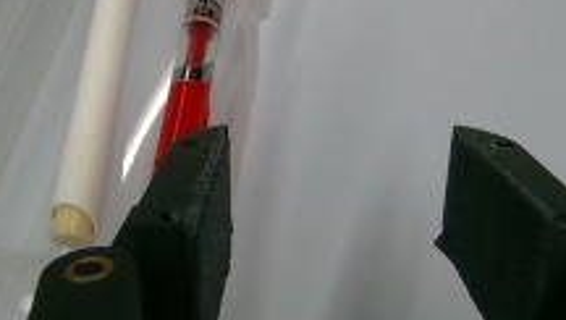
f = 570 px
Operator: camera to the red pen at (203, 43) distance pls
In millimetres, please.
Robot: 171 mm
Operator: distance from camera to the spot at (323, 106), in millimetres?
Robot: 175 mm
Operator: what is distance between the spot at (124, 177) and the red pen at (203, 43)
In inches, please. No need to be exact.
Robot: 2 in
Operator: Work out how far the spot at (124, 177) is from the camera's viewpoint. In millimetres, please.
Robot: 166 mm
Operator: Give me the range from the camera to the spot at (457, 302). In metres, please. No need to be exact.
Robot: 0.15 m
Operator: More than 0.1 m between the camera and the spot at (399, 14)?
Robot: yep
